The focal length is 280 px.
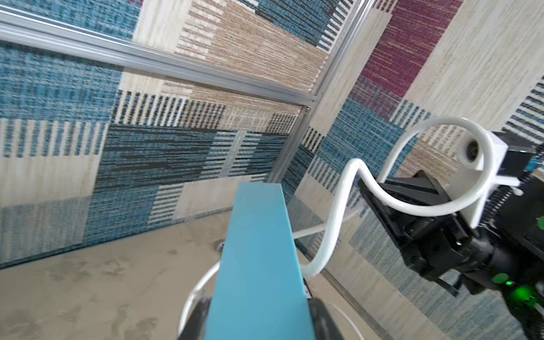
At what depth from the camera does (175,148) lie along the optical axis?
0.598m

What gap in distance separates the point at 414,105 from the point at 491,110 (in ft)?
0.489

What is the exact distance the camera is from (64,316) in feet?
1.443

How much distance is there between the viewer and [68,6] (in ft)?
1.034

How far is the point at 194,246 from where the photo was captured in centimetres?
68.5

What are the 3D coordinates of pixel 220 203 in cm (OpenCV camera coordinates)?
(-15.5, 9.2, 84.6)

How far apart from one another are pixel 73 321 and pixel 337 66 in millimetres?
795

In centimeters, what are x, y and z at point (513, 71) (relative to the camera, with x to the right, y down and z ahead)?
(49.5, -19.0, 59.0)

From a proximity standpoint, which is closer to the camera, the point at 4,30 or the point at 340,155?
the point at 4,30

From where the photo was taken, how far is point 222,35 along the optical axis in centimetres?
51.6

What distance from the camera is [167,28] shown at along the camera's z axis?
428 mm

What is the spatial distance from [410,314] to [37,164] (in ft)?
2.788

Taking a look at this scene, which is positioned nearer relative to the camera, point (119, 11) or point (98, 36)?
point (98, 36)

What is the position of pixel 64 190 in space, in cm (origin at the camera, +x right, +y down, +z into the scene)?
(-34.7, 3.0, 46.2)

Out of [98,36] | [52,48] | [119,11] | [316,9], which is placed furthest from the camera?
[316,9]

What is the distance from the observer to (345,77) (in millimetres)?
805

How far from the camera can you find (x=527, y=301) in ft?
1.062

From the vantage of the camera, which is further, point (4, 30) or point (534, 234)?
point (534, 234)

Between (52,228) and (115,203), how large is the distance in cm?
10.6

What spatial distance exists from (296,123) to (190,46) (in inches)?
18.76

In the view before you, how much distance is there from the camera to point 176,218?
728 mm

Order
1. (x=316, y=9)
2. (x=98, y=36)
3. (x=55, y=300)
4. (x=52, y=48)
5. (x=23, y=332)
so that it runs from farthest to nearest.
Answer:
(x=316, y=9) > (x=55, y=300) > (x=23, y=332) > (x=98, y=36) > (x=52, y=48)
